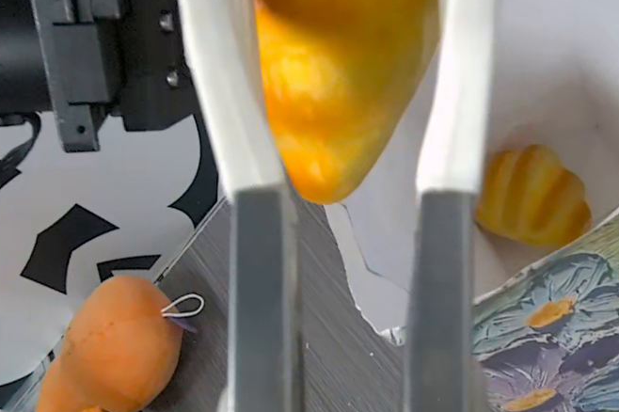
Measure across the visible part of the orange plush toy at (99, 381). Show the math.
True size ≈ 8.7 cm
Opposite edges: (61, 348), (135, 411)
Size in the image = √((135 − 61)² + (411 − 348)²) = 97 px
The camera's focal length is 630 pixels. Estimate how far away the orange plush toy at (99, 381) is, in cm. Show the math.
Distance = focal length × true size ÷ size in the image = 630 × 8.7 ÷ 97 = 56.5 cm
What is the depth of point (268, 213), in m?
0.069
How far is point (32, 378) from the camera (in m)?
0.766
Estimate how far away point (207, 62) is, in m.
0.073
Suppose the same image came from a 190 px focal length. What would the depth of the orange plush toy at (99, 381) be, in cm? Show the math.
Distance = focal length × true size ÷ size in the image = 190 × 8.7 ÷ 97 = 17.0 cm
